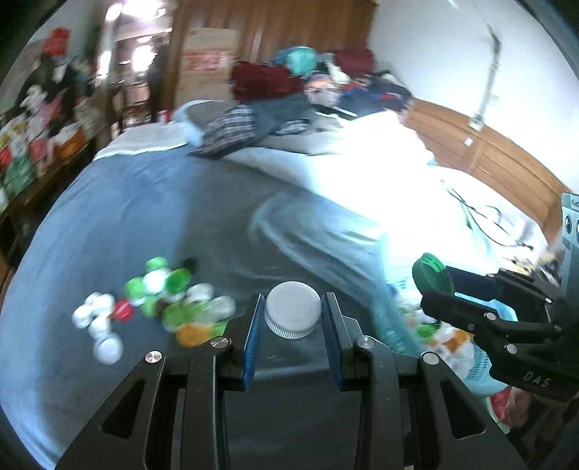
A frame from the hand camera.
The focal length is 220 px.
**Question:** Estimate the distance between the camera and the white bottle cap at [293, 314].
(1) 11 cm (2) 5 cm
**Answer:** 1

**Question:** If I'm looking through this camera, how far away is the bright white sheet at [379, 188]?
(1) 65 cm (2) 43 cm
**Answer:** 1

**Question:** Can you measure the bright white sheet at [379, 188] to the green cap at [432, 275]?
(1) 91 cm (2) 142 cm (3) 58 cm (4) 37 cm
**Answer:** 3

**Question:** What depth would a depth sensor at the camera report for the green cap at [432, 275]?
(1) 13 cm (2) 23 cm
**Answer:** 1

**Question:** What's the front-to-back distance from the point at [294, 116] to the point at [360, 129], relative to the camera?
(1) 17 cm (2) 35 cm
**Answer:** 1

**Question:** Which one is closer to the lens, the point at [415, 75] or the point at [255, 415], in this image?
(1) the point at [255, 415] (2) the point at [415, 75]
**Answer:** 1

**Question:** Which is the far one, the point at [207, 350] or the point at [429, 346]?
(1) the point at [429, 346] (2) the point at [207, 350]
**Answer:** 1

**Question:** What depth does the camera see the point at [248, 214] at?
(1) 16 cm (2) 48 cm (3) 28 cm
**Answer:** 2

